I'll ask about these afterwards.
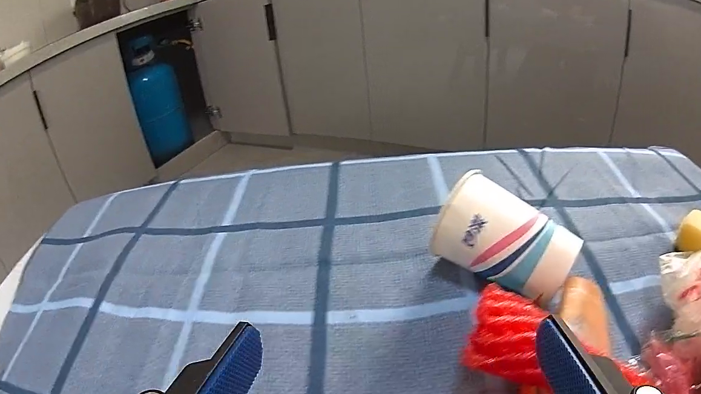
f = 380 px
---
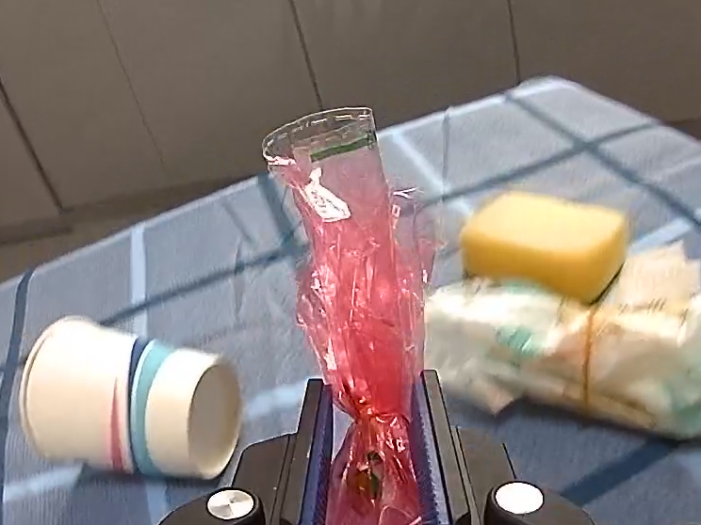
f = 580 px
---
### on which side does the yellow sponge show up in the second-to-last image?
Right.

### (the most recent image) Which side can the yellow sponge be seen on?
Right.

